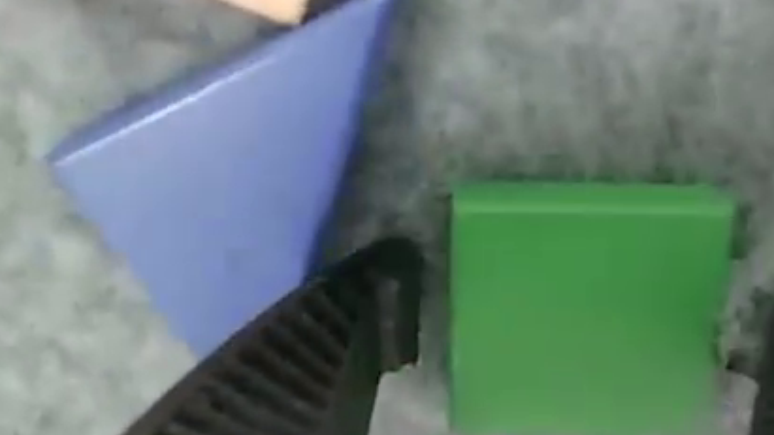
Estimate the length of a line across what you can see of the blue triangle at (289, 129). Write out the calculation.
Physical size ≈ 4.1 cm
Edge pixels: (123, 255), (387, 57)
Size in pixels = √((387 − 123)² + (255 − 57)²) = 330 px
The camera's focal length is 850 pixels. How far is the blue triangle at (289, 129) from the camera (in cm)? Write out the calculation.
Depth = focal length × physical size ÷ size in pixels = 850 × 4.1 ÷ 330 = 10.6 cm
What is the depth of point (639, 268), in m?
0.109
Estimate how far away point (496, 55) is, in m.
0.107
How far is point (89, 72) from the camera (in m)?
0.108
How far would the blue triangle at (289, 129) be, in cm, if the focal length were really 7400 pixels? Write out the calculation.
Depth = focal length × physical size ÷ size in pixels = 7400 × 4.1 ÷ 330 = 91.9 cm
